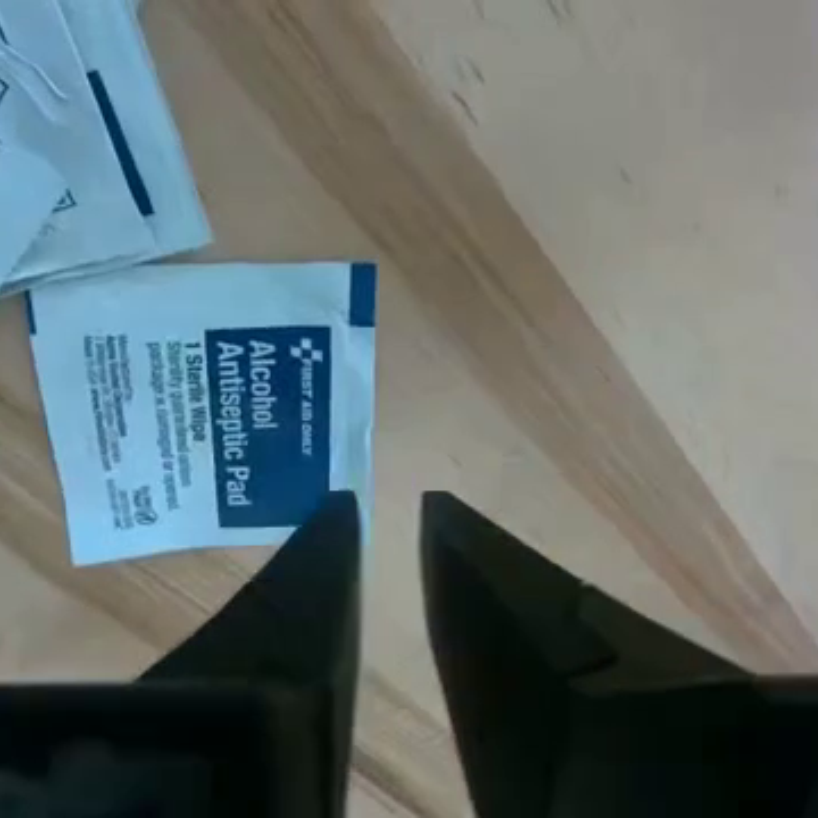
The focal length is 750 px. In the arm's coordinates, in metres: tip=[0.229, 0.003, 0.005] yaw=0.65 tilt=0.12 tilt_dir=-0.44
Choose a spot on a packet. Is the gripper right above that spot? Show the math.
Packet: pixel (205, 360)
Spot straight below the gripper: (388, 467)
Error right in the picture ≈ -0.029 m
Error up in the picture ≈ 0.021 m
Picture right, in the arm's axes = (cos(yaw), sin(yaw)) = (cos(0.65), sin(0.65)) = (0.796, 0.605)
Picture up, in the arm's axes = (-sin(yaw), cos(yaw)) = (-0.605, 0.796)
Move = error right × picture right + error up × picture up = -0.029 × (0.796, 0.605) + 0.021 × (-0.605, 0.796) = (-0.036, -0.001) m
Target = tip + move = (0.229, 0.003) + (-0.036, -0.001) = (0.193, 0.002) m
Length of the move = √((-0.036)² + (-0.001)²) = 0.036 m
Lined up (within 0.02 m)? 0.036 ≥ 0.02, so no
